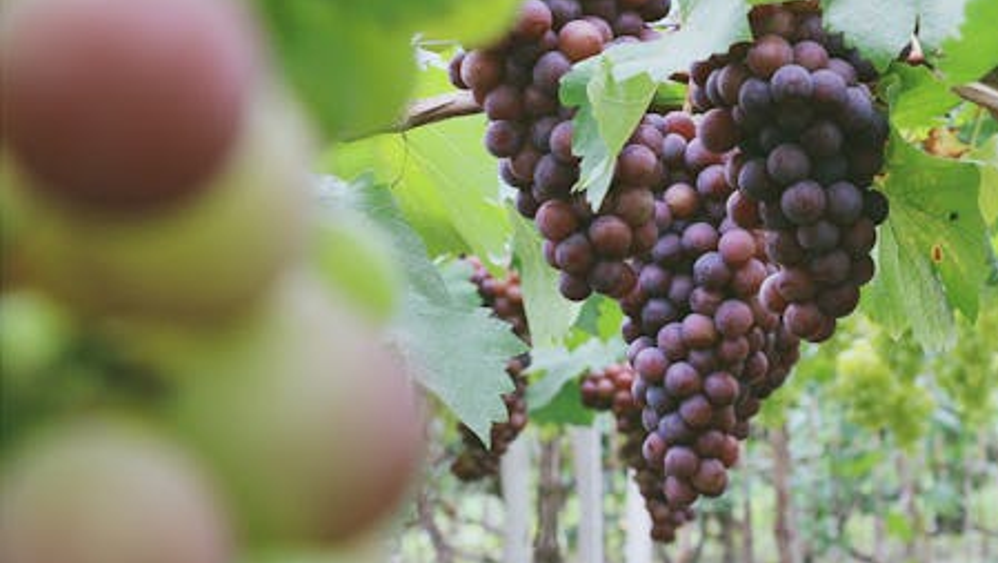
Q: What's the distance between the purple grape cluster at (699,328) and the green grape leaf at (703,32)? Tell me briefly.
A: About 23 centimetres.
Q: Would you mind estimating how wide the purple grape cluster at (699,328) is? Tell me briefly.
A: Somewhere near 10 centimetres.
Q: Guess the length of the purple grape cluster at (699,328). Tell me briefly.
A: 23 centimetres, roughly.
Q: please estimate depth for the purple grape cluster at (699,328)
Tell me briefly.
A: 138 centimetres or so.
